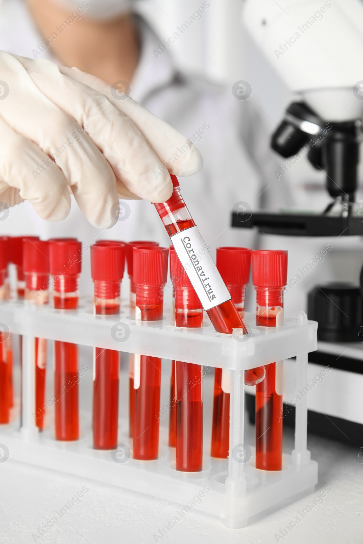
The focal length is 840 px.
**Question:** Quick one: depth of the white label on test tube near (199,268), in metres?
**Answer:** 0.372

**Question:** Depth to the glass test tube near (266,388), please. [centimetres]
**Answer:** 38.8

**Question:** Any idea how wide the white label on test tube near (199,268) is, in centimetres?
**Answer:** 1.3

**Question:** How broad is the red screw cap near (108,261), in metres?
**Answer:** 0.016

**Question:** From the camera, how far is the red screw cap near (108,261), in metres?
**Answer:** 0.404

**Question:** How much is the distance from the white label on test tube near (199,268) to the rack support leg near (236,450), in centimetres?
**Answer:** 8.1

